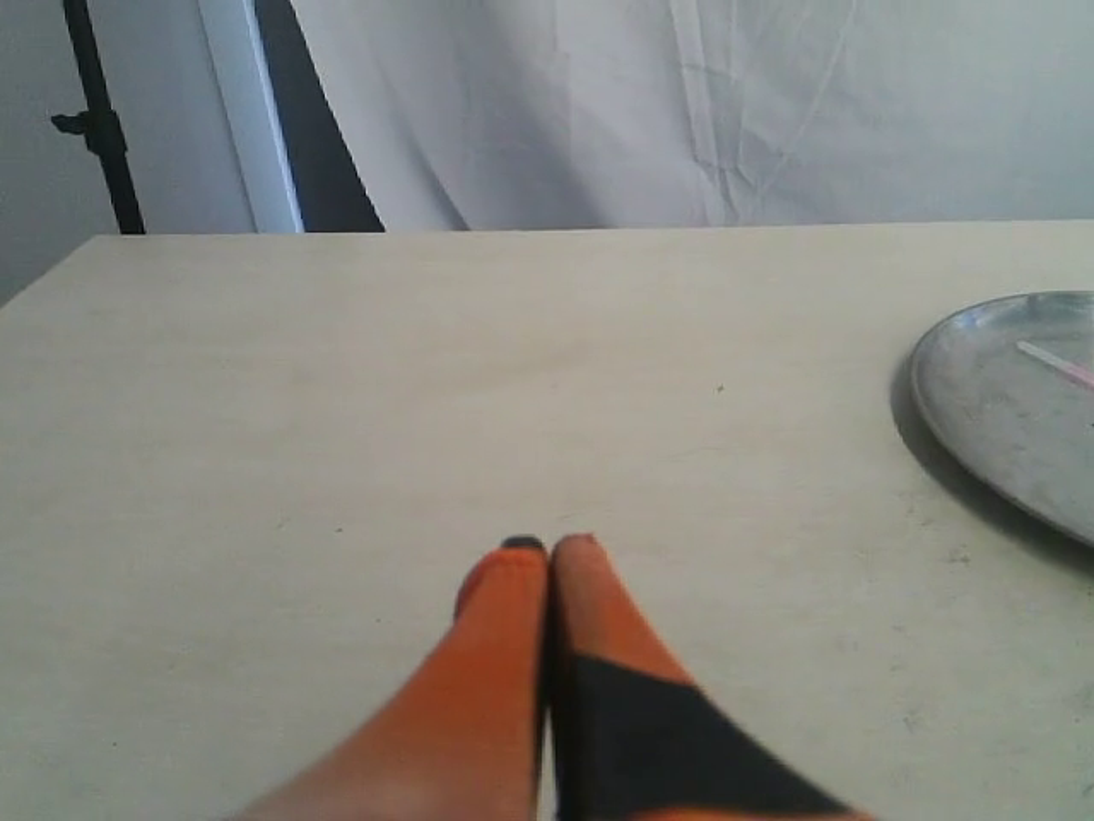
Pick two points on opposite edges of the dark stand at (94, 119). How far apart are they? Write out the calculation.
Actual size ≈ 4.4 cm
Edges: (59, 129), (115, 114)
Apparent size = sqrt((115 - 59)^2 + (129 - 114)^2) = 58 px
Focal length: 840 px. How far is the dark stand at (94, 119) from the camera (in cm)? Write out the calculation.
Distance = focal length * actual size / apparent size = 840 * 4.4 / 58 = 63.7 cm
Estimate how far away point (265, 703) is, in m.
0.305
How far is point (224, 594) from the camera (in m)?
0.349
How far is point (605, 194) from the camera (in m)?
0.763
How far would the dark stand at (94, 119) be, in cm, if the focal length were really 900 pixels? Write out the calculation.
Distance = focal length * actual size / apparent size = 900 * 4.4 / 58 = 68.3 cm
